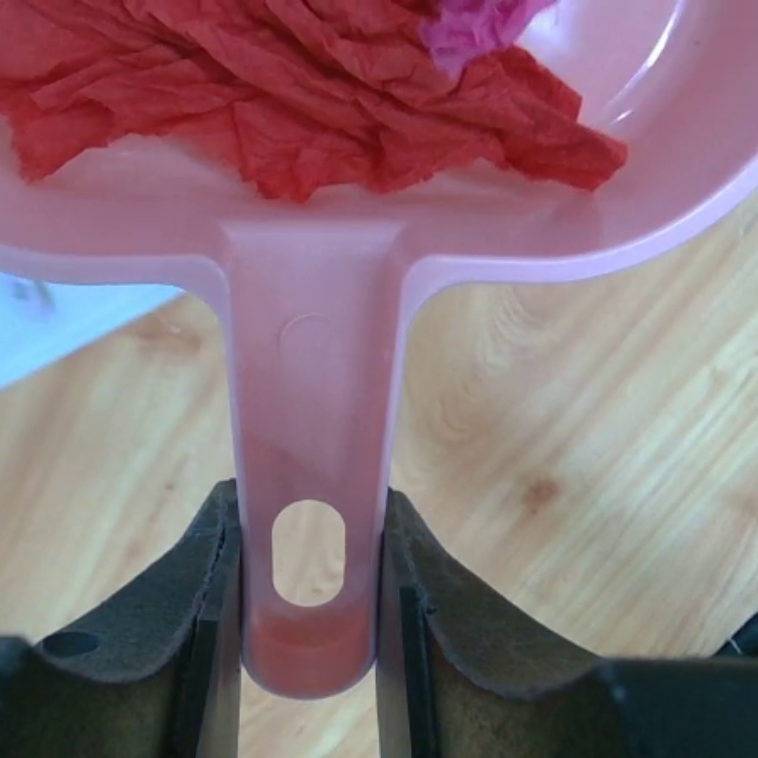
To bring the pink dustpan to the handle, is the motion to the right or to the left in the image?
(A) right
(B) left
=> (B)
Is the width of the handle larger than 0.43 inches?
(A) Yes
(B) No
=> (A)
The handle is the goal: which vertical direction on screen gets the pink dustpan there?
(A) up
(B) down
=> (B)
